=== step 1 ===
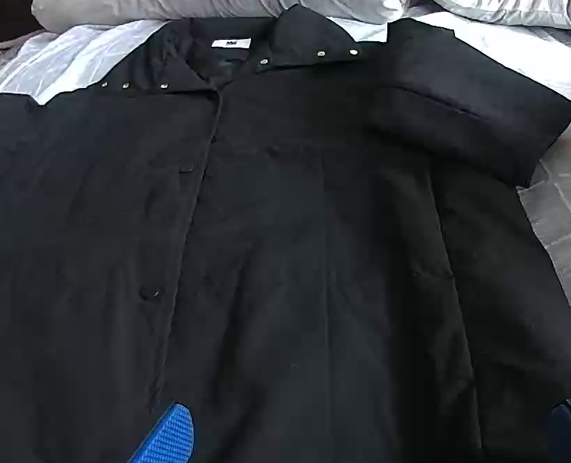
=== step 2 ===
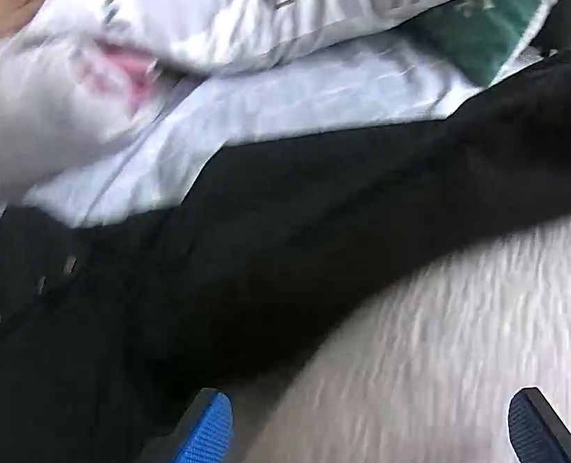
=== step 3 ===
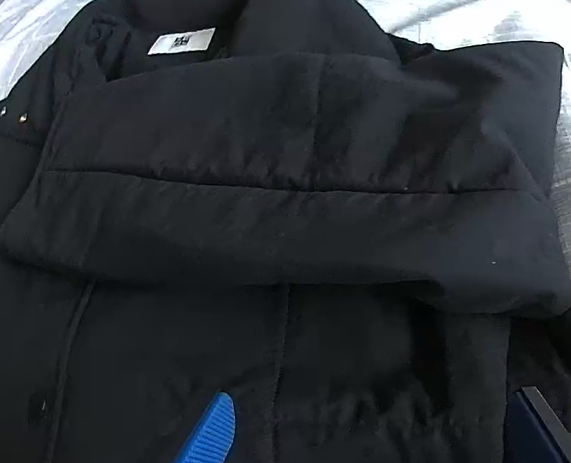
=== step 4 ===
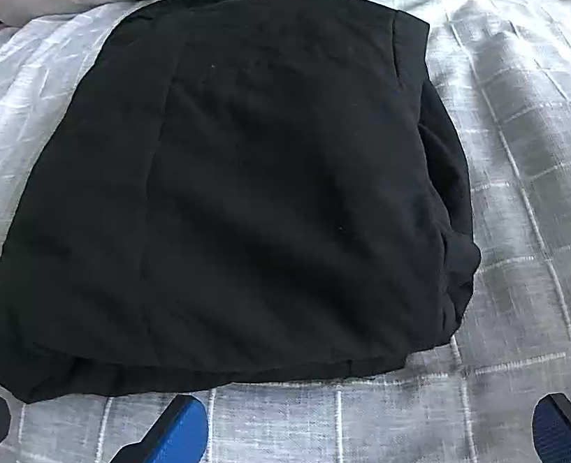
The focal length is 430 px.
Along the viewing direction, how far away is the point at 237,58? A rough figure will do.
about 29 cm
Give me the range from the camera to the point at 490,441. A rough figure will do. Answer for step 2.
about 10 cm
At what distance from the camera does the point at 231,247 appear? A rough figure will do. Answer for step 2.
about 27 cm
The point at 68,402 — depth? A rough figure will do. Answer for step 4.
about 25 cm
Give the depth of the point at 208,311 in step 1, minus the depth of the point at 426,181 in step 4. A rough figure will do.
6 cm
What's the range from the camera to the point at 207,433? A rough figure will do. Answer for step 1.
about 23 cm
